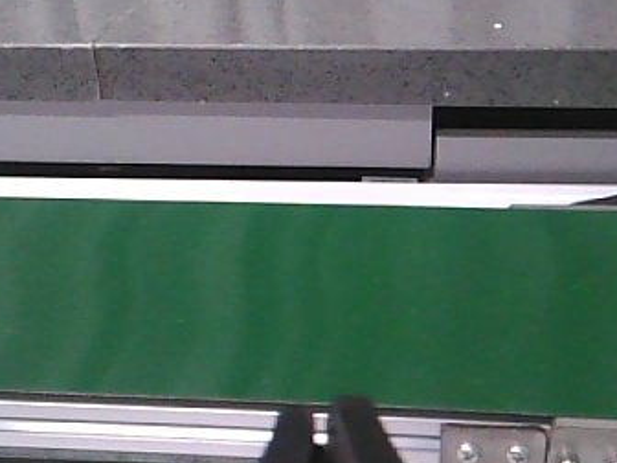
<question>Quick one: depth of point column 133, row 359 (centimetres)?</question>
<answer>32.3 centimetres</answer>
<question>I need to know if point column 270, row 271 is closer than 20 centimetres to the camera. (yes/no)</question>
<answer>no</answer>
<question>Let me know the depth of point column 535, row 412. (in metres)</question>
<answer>0.290 metres</answer>
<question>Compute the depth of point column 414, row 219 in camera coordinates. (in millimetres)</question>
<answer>411 millimetres</answer>
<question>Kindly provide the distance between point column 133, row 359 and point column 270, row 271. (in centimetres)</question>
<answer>7.6 centimetres</answer>
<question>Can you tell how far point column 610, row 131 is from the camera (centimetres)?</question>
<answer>60.0 centimetres</answer>
